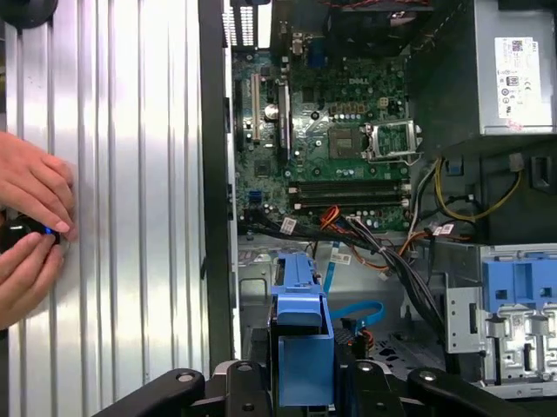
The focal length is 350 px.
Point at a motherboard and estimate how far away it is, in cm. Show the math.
Location: (324, 132)
Endpoints: (319, 215), (327, 64)
Span in the image = sqrt((327 - 319)^2 + (215 - 64)^2) = 151 px
Actual span: about 20.2 cm
Distance from the camera = focal length * actual span / span in the image = 350 * 20.2 / 151 = 46.8 cm
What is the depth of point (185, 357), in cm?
46.0
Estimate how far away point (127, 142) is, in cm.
46.1
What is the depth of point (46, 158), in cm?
43.0
